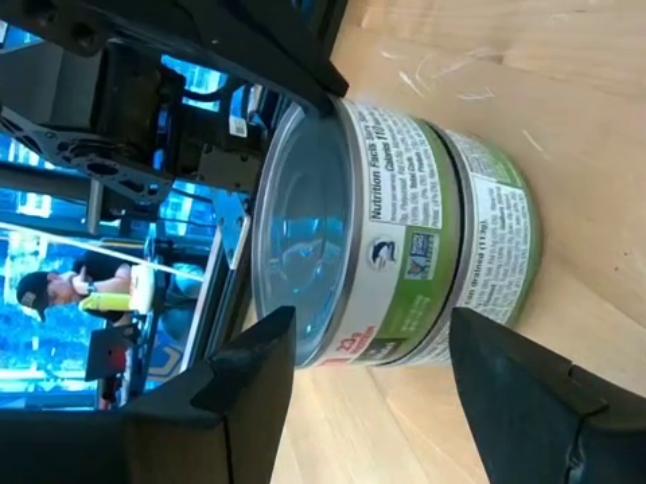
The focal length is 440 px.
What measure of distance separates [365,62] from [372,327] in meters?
0.193

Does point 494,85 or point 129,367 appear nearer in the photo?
point 494,85

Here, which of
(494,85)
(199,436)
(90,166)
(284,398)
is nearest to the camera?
(199,436)

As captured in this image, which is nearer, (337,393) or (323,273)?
(323,273)

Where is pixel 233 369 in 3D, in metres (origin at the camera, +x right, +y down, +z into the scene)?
(-0.014, 0.020, 0.068)

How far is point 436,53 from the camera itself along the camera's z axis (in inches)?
7.77

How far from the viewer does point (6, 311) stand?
8.987 feet

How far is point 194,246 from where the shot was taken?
205.9 centimetres

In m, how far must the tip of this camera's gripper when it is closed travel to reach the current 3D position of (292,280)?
0.042

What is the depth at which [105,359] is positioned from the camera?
2165mm

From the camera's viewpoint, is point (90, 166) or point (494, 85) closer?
point (494, 85)

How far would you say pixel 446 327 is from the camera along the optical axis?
127 mm

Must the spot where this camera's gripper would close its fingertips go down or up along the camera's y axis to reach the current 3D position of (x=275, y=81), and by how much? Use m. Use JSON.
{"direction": "up", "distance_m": 0.065}

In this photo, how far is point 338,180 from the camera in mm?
121

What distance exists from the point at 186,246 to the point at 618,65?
2.057m

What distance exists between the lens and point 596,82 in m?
0.124

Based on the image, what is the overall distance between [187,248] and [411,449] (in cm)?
198.3

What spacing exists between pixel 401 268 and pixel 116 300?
2364mm

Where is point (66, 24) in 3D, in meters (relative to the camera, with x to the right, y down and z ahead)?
(-0.075, -0.064, 0.129)

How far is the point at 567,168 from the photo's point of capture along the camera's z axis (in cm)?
13.0

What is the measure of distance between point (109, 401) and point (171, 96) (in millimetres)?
2438

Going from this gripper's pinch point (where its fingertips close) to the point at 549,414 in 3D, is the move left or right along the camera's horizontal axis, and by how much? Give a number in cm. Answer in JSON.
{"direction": "right", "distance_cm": 2.1}

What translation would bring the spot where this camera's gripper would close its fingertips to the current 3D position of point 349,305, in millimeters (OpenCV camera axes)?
(-7, -4, 3)

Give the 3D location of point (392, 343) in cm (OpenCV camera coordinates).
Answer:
(2.0, 2.9, 12.3)

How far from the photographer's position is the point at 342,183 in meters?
0.117

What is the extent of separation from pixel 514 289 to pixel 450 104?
9.1 cm

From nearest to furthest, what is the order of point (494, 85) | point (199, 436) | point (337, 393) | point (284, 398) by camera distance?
point (199, 436)
point (284, 398)
point (494, 85)
point (337, 393)
